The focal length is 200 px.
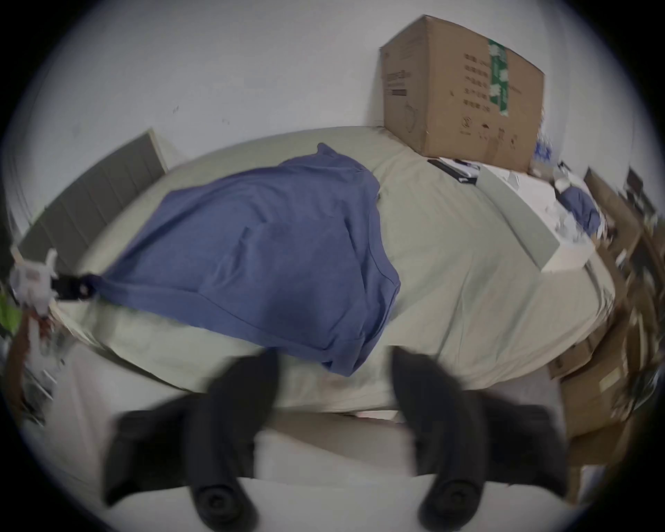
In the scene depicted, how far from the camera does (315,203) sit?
1.083 feet

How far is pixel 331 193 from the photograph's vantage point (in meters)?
0.35

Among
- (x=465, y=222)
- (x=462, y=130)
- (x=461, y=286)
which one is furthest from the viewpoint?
(x=462, y=130)

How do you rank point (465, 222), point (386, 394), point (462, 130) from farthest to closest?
point (462, 130), point (465, 222), point (386, 394)

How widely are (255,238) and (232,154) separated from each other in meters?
0.75

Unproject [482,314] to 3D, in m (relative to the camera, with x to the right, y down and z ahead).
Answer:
(0.173, 0.056, 0.180)

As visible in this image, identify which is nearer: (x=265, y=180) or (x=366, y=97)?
(x=265, y=180)

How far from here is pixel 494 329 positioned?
0.17m

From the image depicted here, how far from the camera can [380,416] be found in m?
0.13

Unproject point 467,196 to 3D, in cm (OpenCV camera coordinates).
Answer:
(29.4, -15.3, 34.9)

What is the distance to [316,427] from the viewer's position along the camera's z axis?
0.13 metres

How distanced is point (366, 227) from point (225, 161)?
2.365 feet

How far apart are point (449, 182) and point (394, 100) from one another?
2.033 ft

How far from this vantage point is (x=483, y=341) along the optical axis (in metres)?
0.16

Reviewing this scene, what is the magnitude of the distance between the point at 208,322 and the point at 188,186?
58.7 centimetres

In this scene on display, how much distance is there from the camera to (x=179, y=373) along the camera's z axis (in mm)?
152

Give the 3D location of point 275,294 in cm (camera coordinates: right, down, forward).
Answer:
(-6.0, 3.0, 20.0)

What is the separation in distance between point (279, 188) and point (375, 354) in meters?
0.34

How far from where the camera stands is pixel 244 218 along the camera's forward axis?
1.016 feet

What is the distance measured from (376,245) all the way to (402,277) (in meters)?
0.06

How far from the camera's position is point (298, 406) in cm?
14.2

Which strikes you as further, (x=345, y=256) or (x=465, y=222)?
(x=465, y=222)

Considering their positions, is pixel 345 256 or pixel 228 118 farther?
pixel 228 118
